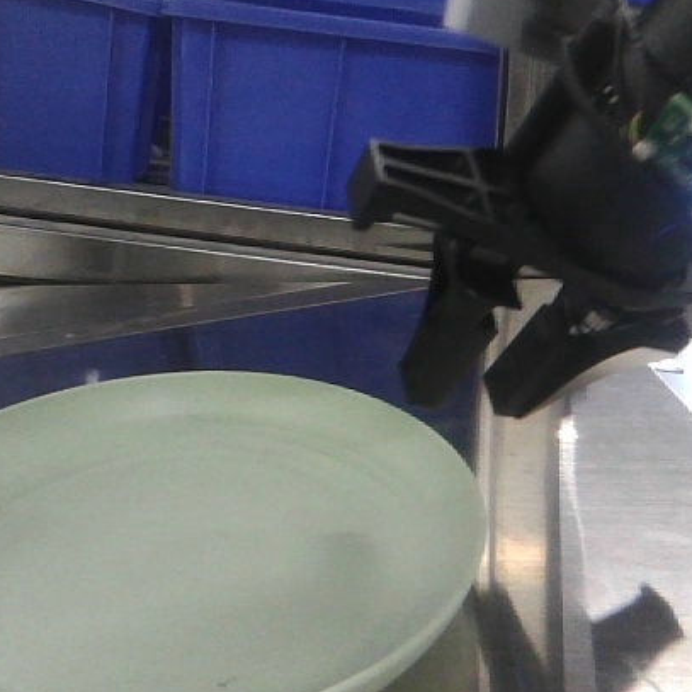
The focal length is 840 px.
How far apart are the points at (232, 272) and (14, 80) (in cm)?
27.3
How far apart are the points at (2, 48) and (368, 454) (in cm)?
55.0
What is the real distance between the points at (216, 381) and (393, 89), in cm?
37.5
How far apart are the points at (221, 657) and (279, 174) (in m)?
0.513
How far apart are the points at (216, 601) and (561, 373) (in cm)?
14.7
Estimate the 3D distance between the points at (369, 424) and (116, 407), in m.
0.119
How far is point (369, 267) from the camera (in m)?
0.690
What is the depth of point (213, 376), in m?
0.400
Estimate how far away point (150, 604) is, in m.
0.282
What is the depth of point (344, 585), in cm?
29.3
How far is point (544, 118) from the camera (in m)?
0.254
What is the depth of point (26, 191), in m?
0.664
